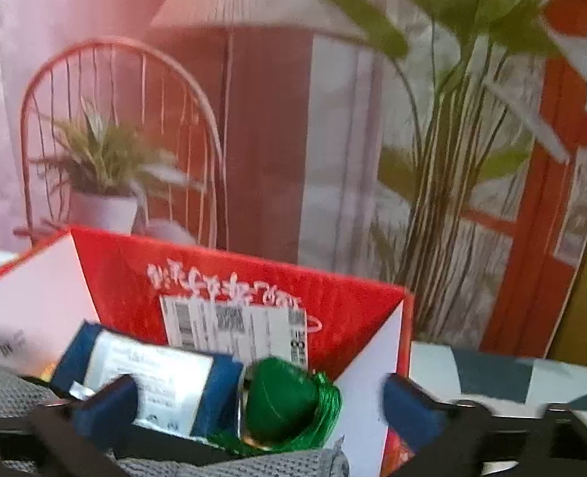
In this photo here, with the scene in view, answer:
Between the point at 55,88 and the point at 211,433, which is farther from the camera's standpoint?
the point at 55,88

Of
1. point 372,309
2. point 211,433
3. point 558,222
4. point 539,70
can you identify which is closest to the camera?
point 211,433

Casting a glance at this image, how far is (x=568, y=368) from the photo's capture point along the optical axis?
0.438 m

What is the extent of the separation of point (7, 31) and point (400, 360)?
32.82 inches

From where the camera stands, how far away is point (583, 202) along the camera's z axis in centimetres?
47.6

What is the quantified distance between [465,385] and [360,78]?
0.380 m

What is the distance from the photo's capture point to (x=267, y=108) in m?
0.549

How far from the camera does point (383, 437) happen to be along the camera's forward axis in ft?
0.617

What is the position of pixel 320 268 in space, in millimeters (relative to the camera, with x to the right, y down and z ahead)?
(41, 45, 632)

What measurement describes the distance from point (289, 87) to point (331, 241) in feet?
0.737

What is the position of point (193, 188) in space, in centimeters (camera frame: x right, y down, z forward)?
(-15.1, -7.8, 62.7)

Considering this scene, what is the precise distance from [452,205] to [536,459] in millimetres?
509

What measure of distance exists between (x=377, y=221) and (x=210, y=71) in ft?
1.012

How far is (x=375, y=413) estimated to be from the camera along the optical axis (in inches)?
8.66

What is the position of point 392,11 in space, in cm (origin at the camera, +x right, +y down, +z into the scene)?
(12.3, -27.9, 45.6)

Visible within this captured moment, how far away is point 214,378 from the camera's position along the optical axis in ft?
0.941

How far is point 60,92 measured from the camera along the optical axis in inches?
24.16

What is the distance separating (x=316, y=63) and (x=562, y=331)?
0.527 metres

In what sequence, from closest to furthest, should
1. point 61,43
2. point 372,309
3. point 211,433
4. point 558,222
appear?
point 211,433 → point 372,309 → point 558,222 → point 61,43

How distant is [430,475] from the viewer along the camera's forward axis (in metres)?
0.061

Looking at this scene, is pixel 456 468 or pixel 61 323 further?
pixel 61 323

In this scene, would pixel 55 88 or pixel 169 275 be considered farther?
pixel 55 88

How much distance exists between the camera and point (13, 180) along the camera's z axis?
718 millimetres
